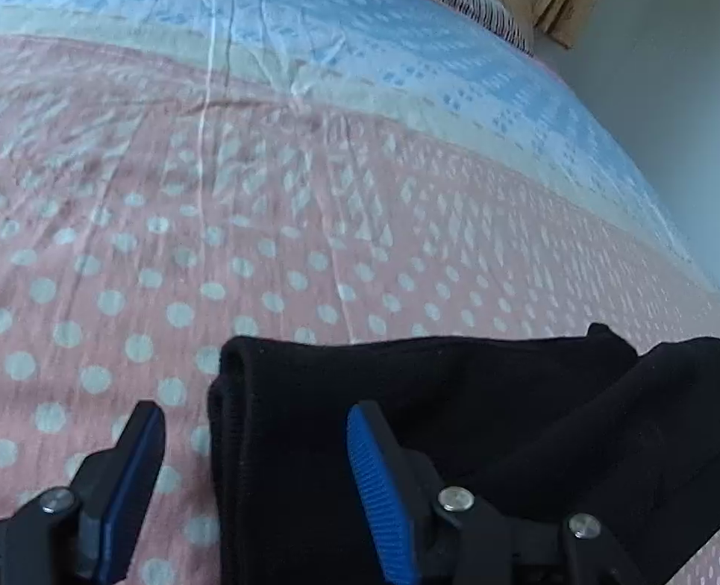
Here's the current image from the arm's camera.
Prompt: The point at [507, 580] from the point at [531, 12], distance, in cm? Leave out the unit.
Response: 220.8

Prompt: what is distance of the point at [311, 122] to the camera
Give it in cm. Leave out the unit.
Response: 29.2

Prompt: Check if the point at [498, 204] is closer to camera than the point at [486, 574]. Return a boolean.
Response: false

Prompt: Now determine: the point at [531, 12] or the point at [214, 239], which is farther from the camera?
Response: point at [531, 12]

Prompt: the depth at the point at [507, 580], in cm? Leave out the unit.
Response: 5.8

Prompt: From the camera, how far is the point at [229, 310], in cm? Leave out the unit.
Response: 16.5

